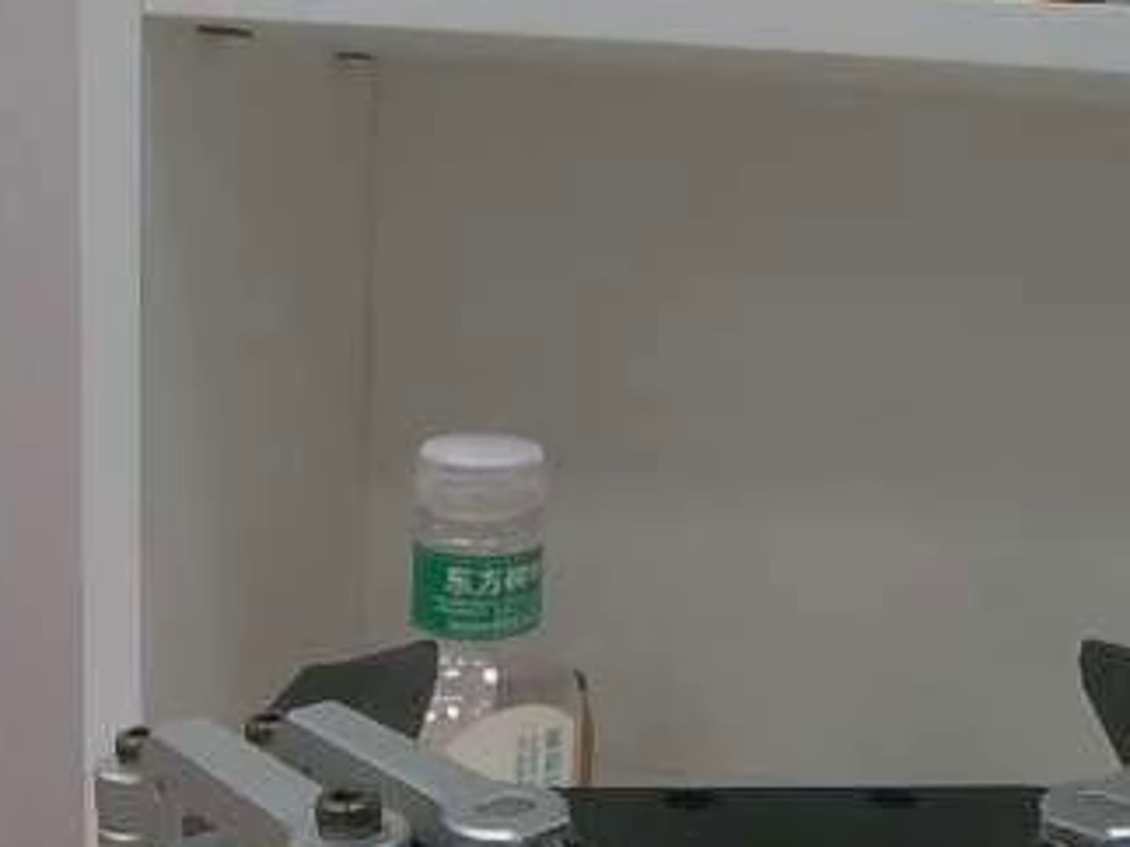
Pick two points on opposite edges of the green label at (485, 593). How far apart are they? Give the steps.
True size ≈ 3.8 cm
Endpoints: (414, 593), (540, 593)
Size in the image = 540 - 414 = 126 px
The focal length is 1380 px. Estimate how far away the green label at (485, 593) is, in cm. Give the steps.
Depth = focal length × true size / size in the image = 1380 × 3.8 / 126 = 41.6 cm
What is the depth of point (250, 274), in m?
0.48
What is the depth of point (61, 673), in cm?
67.3
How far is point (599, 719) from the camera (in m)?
0.65
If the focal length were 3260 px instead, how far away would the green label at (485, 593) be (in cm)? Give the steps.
Depth = focal length × true size / size in the image = 3260 × 3.8 / 126 = 98.3 cm
